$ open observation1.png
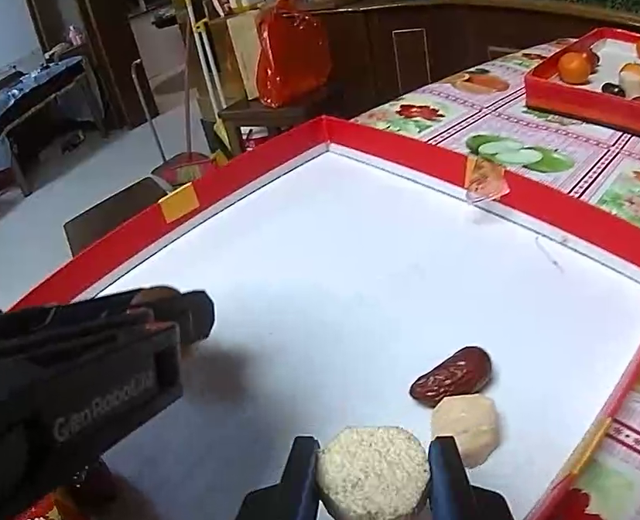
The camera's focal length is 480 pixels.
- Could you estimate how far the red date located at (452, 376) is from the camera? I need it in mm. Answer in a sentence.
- The depth is 162 millimeters.
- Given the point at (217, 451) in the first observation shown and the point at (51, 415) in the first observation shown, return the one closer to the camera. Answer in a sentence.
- The point at (51, 415) in the first observation shown is nearer.
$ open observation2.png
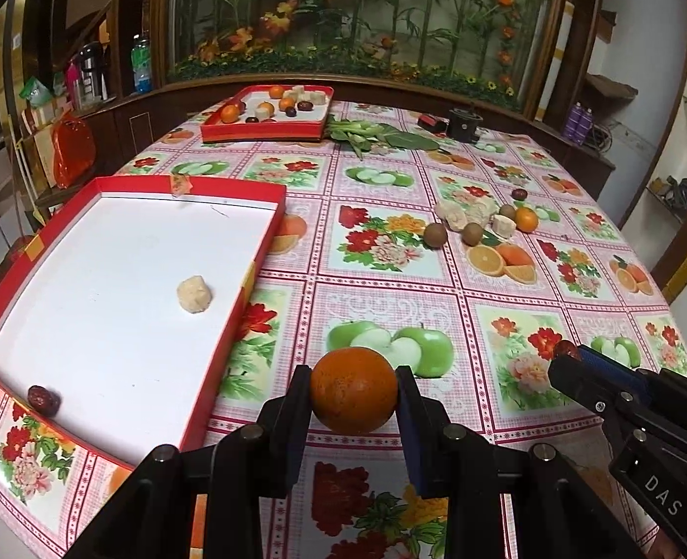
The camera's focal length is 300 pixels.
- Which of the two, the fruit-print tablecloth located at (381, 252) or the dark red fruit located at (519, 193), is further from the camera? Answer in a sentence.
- The dark red fruit lies farther out.
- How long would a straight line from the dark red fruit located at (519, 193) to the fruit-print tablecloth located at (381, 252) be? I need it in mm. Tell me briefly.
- Close to 276 millimeters.
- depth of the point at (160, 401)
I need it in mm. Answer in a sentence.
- Its depth is about 147 millimeters.
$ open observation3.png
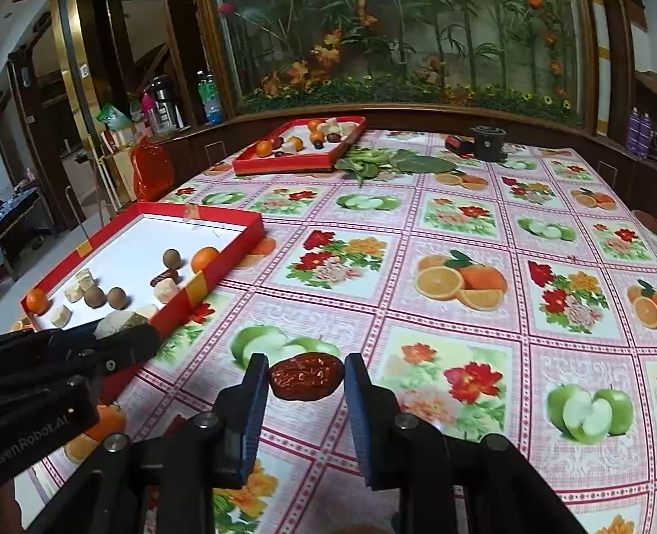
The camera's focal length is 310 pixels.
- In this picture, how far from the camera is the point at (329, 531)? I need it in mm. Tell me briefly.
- Around 116 millimeters.
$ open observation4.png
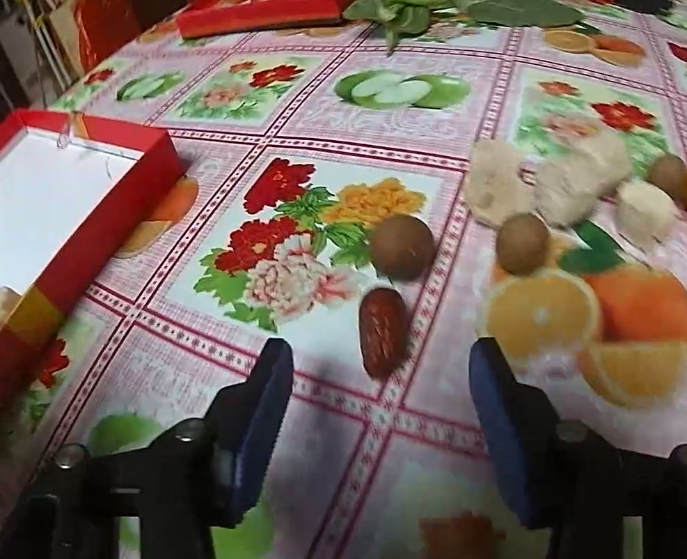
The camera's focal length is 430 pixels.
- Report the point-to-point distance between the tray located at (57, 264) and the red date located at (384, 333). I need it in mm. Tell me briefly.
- 156 millimeters
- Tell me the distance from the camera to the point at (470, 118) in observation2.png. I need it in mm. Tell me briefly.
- Roughly 509 millimeters.
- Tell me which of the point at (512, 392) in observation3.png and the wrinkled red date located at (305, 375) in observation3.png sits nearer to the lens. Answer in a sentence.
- That would be the wrinkled red date located at (305, 375) in observation3.png.
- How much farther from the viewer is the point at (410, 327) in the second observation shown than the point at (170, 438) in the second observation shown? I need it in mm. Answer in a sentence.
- That's about 80 millimeters.
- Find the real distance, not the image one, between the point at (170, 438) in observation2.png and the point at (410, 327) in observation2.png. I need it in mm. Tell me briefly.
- Best guess: 175 millimeters.
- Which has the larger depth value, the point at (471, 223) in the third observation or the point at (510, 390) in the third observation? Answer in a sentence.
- The point at (471, 223) in the third observation is further away.
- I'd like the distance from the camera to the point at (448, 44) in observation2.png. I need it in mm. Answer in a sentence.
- It's about 1040 millimeters away.
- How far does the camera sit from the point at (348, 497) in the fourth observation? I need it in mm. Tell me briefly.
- Around 122 millimeters.
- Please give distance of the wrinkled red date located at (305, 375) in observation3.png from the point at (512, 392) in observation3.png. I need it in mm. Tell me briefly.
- About 157 millimeters.
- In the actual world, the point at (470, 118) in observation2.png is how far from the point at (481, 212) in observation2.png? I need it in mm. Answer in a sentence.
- I get 344 millimeters.
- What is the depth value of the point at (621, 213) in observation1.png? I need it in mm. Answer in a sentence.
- It's about 252 millimeters away.
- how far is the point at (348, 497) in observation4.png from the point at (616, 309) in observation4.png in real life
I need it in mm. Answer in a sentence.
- My estimate is 116 millimeters.
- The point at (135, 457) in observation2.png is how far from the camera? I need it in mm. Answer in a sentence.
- I'd say 120 millimeters.
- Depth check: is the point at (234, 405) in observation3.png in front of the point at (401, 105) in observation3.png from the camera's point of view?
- yes
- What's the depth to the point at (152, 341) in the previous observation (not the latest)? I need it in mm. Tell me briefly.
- 139 millimeters, roughly.
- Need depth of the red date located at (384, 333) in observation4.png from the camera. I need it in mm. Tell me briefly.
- 139 millimeters, roughly.
